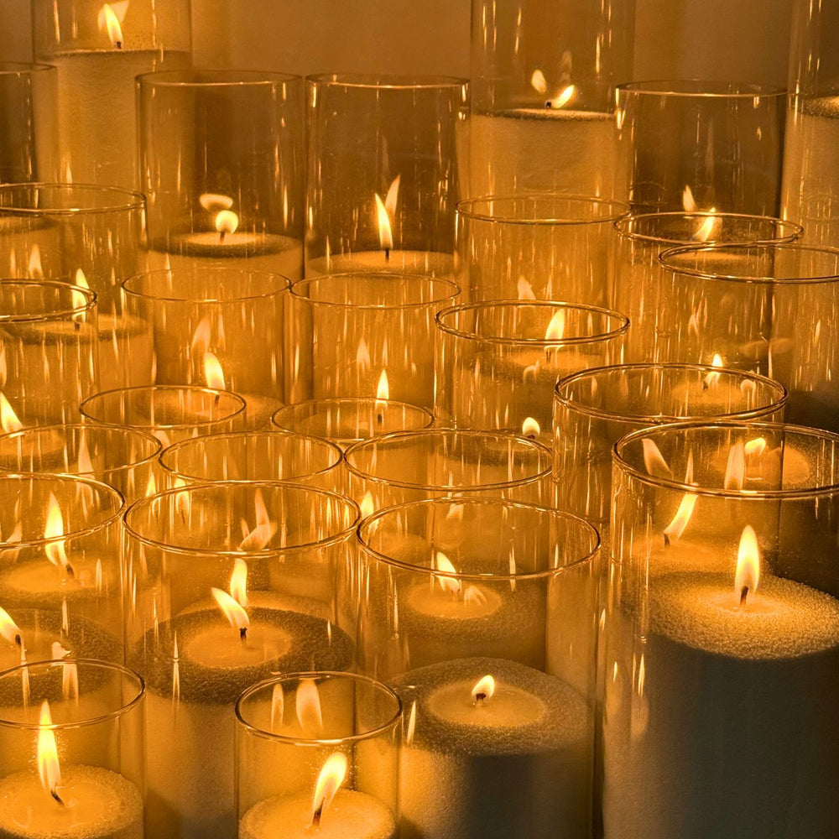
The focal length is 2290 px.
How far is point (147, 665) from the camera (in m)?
0.859
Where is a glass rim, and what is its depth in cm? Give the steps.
Location: (482, 502)
Edge pixels: (356, 536), (601, 541)
Size in the image = sqrt((601 - 356)**2 + (541 - 536)**2) = 245 px
Physical size ~ 9.2 cm
Distance = focal length * physical size / size in the image = 2290 * 9.2 / 245 = 86.0 cm
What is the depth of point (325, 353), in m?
1.076
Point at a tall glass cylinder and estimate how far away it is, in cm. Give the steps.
Location: (223, 169)
Edge pixels: (206, 70), (240, 268)
Size in the image = sqrt((240 - 206)**2 + (268 - 70)**2) = 201 px
Physical size ~ 10.4 cm
Distance = focal length * physical size / size in the image = 2290 * 10.4 / 201 = 118.5 cm
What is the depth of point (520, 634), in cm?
83.9
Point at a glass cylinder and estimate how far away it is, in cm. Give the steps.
Location: (634, 411)
Edge pixels: (554, 455), (770, 379)
Size in the image = sqrt((770 - 554)**2 + (455 - 379)**2) = 229 px
Physical size ~ 9.2 cm
Distance = focal length * physical size / size in the image = 2290 * 9.2 / 229 = 92.0 cm
